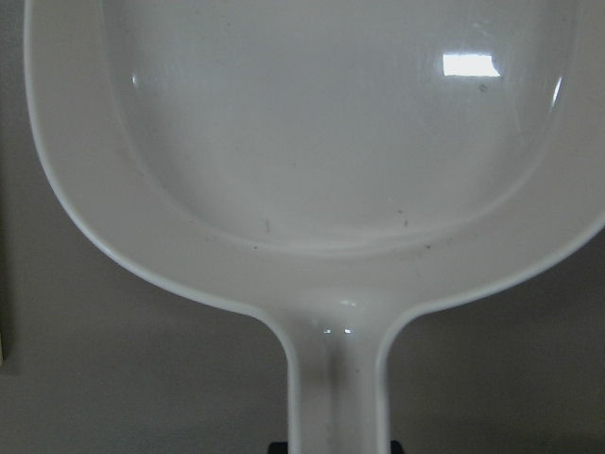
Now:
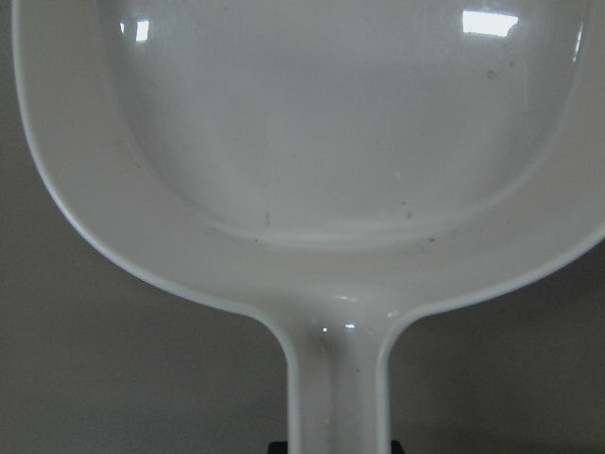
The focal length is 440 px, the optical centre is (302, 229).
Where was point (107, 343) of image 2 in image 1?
[141, 305]
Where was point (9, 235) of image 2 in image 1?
[39, 206]
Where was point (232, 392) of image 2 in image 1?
[267, 343]
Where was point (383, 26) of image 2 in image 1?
out of view
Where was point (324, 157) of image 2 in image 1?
[347, 97]
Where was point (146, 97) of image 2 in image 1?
[168, 54]
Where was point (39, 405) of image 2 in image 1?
[77, 373]
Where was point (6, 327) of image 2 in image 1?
[40, 298]
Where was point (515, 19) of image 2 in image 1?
out of view
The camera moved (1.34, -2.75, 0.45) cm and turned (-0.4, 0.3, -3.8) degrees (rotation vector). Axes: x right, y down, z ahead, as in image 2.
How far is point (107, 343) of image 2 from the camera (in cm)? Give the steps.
Same point in image 1: (141, 305)
Lens distortion: small
Without the rotation = (141, 305) rotated by (0.4, -0.3, 3.8) degrees = (134, 291)
Parallax in y = 291 − 343 = -52 px
Pixels from centre = 291 − 229 = 62 px
Depth = (focal length × move down − pixels from centre × move ahead) / parallax = (440 × (-2.75) − 62 × 0.45) / (-52) = (-1210 − 27.9) / (-52) = -1237.9 / (-52) = 23.8 cm
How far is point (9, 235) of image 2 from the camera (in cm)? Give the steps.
Same point in image 1: (39, 206)
Lens distortion: small
Without the rotation = (39, 206) rotated by (0.4, -0.3, 3.8) degrees = (38, 185)
Parallax in y = 185 − 235 = -50 px
Pixels from centre = 185 − 229 = -44 px
Depth = (focal length × move down − pixels from centre × move ahead) / parallax = (440 × (-2.75) − (-44) × 0.45) / (-50) = (-1210 − (-19.8)) / (-50) = -1190.2 / (-50) = 23.8 cm
